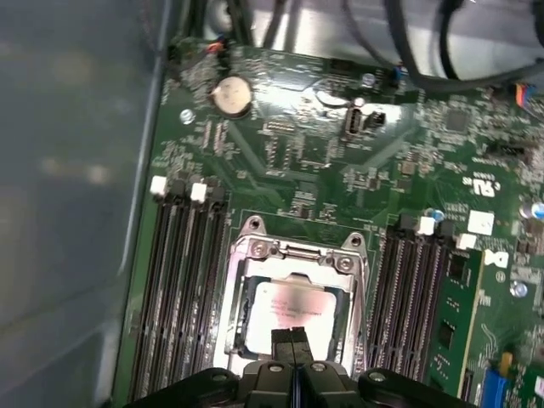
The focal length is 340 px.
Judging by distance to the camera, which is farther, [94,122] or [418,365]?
[418,365]

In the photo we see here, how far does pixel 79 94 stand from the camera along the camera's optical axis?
11.9 cm

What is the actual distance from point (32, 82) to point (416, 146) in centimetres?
17.2

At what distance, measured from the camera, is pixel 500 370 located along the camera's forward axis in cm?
17.8

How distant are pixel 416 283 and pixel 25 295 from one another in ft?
0.569

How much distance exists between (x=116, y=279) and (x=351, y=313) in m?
0.125

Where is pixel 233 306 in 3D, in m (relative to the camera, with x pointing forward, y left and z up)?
(0.183, 0.020, -0.054)

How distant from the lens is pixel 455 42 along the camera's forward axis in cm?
19.7

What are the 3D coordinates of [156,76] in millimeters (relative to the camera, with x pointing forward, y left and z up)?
(179, 61, 70)

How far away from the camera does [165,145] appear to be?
0.185 m

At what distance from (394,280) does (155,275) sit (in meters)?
0.129

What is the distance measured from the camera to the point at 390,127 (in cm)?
18.4

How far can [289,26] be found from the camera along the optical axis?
199 mm

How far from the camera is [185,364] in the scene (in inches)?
7.25

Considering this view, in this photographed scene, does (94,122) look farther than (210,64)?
No

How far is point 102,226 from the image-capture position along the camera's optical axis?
151 mm

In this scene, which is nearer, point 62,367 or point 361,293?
point 62,367
